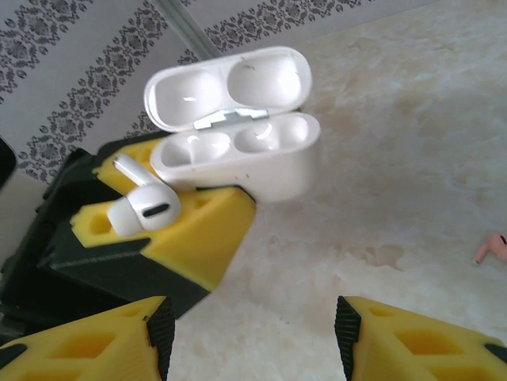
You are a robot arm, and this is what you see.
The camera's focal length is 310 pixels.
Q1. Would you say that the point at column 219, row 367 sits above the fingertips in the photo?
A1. No.

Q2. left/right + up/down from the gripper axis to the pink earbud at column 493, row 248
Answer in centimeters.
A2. 20.4 right, 8.4 down

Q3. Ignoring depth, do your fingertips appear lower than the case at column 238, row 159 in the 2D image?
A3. Yes.

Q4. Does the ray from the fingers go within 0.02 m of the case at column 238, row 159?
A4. No.

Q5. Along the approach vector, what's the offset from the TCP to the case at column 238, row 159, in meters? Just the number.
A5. 0.028

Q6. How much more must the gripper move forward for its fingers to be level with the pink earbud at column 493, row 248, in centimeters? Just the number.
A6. 14.7

